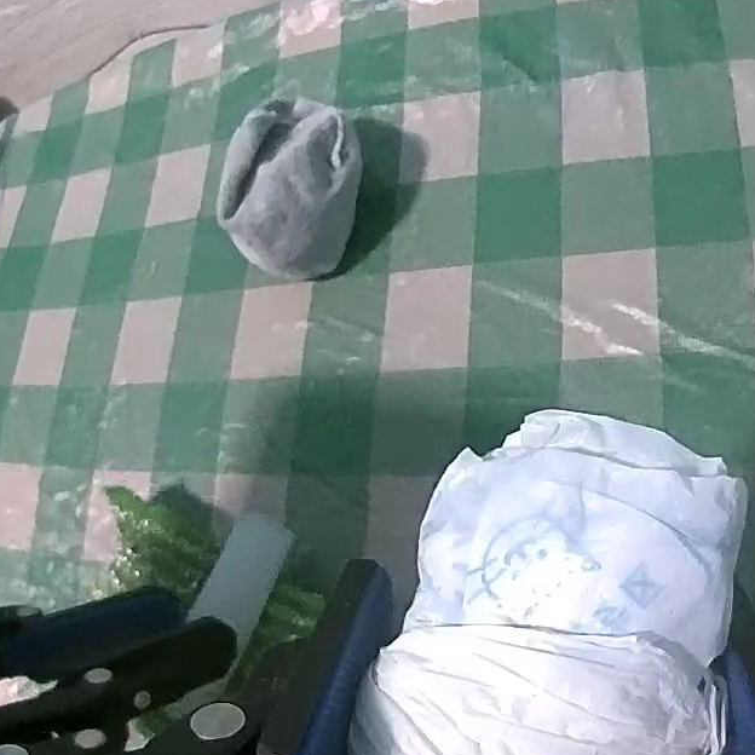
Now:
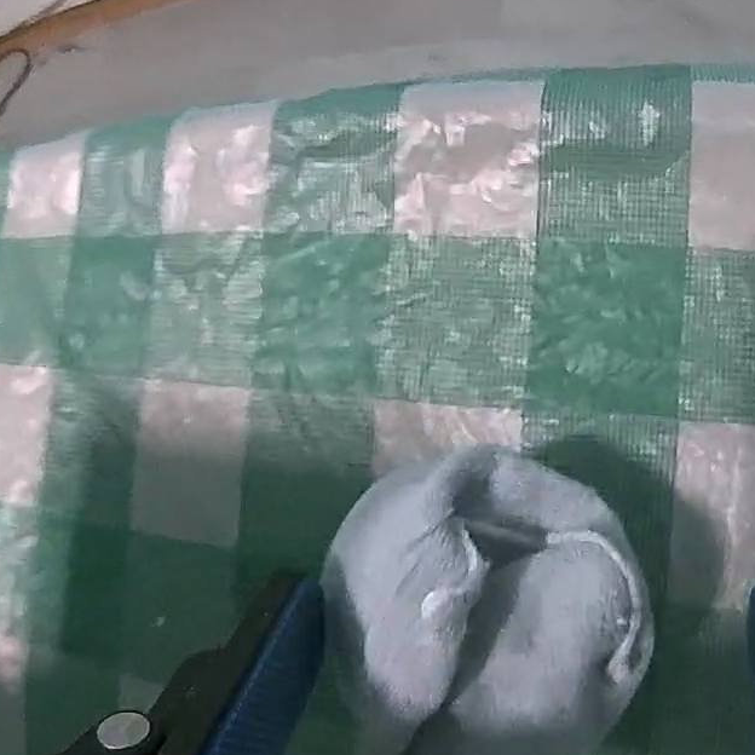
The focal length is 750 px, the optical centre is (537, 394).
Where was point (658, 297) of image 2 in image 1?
[399, 52]
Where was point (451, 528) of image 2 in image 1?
[273, 108]
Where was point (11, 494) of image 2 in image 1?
[82, 232]
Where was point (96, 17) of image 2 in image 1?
hidden
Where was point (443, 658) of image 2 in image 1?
[260, 142]
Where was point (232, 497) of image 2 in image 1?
[201, 192]
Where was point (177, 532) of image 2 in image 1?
[171, 218]
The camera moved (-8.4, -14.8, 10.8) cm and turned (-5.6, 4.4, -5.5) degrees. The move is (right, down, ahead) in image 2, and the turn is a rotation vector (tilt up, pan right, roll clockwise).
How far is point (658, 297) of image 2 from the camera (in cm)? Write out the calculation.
Match in image 1: (399, 52)
Lens distortion: too large to triangulate
Depth by eye ≈ 14.5 cm
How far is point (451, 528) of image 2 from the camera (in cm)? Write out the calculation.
Match in image 1: (273, 108)
Lens distortion: too large to triangulate
Depth by eye ≈ 10.6 cm
